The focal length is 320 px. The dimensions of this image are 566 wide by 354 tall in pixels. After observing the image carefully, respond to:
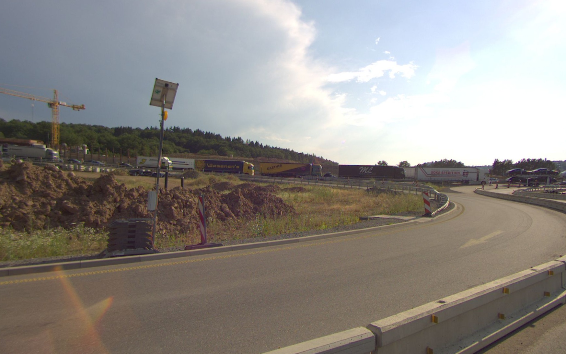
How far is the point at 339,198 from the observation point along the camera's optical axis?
27462mm

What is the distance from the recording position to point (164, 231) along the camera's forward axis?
1051cm

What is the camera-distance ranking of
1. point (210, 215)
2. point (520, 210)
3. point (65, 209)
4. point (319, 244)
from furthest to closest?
1. point (520, 210)
2. point (210, 215)
3. point (65, 209)
4. point (319, 244)

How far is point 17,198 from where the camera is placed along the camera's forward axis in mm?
10342

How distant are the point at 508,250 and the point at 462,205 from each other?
16.0 meters

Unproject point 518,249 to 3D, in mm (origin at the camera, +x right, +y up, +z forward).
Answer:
(5603, -1661, 7661)

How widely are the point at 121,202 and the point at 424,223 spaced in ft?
37.4

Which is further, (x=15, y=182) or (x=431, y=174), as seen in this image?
(x=431, y=174)

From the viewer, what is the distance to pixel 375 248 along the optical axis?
7.66 metres

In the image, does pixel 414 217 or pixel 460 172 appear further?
pixel 460 172

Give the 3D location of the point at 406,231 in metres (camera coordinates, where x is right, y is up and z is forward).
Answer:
(3.93, -1.68, 10.17)

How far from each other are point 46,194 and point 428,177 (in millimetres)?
79072

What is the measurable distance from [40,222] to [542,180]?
91672 mm

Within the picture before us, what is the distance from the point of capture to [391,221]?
12.0 metres

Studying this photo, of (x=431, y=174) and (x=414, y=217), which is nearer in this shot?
(x=414, y=217)

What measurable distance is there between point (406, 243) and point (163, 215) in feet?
26.4

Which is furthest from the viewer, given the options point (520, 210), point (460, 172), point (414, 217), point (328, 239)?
point (460, 172)

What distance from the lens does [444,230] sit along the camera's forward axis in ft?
35.2

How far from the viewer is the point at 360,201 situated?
25.8 meters

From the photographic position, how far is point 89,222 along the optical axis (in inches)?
402

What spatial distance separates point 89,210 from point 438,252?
10.4 metres

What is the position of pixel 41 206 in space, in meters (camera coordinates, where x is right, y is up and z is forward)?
(-7.76, -0.90, 10.10)

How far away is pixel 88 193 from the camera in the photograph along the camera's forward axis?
1135 cm
